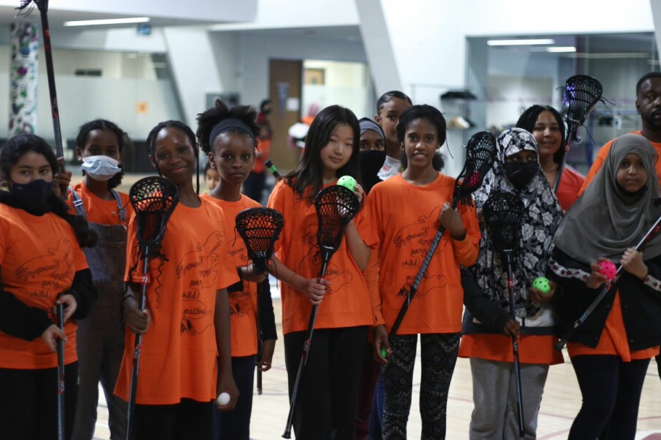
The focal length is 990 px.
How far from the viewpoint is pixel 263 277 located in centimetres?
348

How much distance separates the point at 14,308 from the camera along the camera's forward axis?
3.00 metres

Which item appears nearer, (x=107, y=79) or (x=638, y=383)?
(x=638, y=383)

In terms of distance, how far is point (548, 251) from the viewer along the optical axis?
3.83 metres

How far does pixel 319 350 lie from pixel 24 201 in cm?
114

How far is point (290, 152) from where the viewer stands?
20532 millimetres

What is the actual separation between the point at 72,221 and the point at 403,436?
1.50m

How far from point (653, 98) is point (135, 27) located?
1382 centimetres

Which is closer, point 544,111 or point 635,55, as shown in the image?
point 544,111

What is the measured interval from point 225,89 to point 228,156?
53.4ft

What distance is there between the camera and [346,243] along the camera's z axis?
3.65 metres

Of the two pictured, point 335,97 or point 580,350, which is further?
point 335,97

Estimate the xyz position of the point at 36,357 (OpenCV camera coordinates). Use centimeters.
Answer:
(-92, 43, 312)

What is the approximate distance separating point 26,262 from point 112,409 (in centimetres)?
83

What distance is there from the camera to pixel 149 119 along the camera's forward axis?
1818 cm

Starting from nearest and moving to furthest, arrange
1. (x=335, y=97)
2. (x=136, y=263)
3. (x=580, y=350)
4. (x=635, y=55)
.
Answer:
(x=136, y=263) < (x=580, y=350) < (x=635, y=55) < (x=335, y=97)

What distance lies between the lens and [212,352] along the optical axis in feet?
10.6

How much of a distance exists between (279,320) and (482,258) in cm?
443

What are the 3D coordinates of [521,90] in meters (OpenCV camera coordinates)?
(2.91, -1.98, 15.13)

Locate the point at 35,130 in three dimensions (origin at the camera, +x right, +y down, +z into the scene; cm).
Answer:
(-478, -146, 1609)

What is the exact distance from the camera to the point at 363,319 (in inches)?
142

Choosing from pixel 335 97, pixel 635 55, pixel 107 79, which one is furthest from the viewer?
pixel 335 97

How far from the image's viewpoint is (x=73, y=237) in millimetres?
3276
